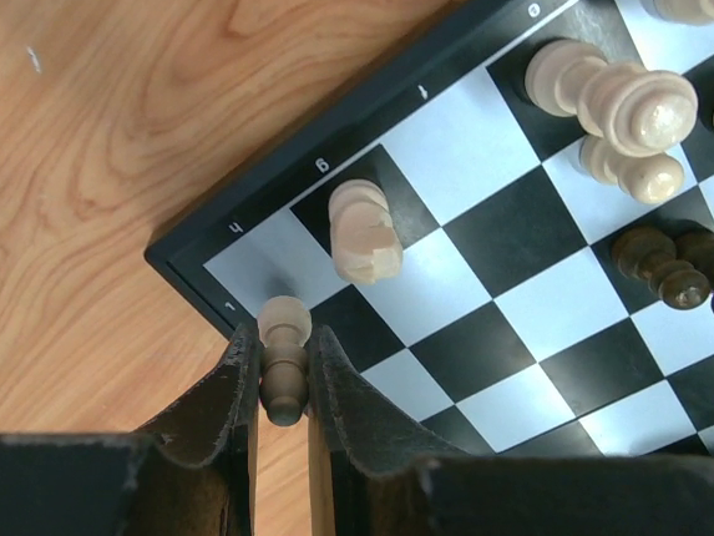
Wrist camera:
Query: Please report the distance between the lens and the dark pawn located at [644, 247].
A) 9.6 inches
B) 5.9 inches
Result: B
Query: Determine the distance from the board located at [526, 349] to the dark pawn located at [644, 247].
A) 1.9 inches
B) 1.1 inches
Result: A
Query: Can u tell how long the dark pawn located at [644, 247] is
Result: 1.1 inches
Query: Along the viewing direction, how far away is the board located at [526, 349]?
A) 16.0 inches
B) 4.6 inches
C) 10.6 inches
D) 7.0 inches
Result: D
